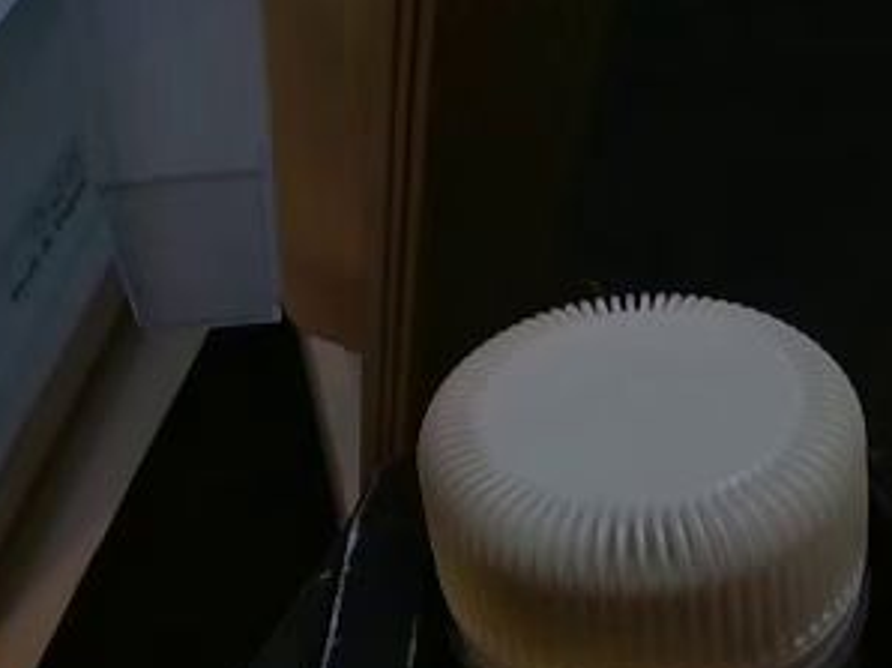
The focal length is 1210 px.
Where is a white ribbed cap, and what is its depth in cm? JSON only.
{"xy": [645, 465], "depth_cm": 6.9}
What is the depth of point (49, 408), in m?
0.56
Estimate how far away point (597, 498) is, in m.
0.07
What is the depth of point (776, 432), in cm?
7.1
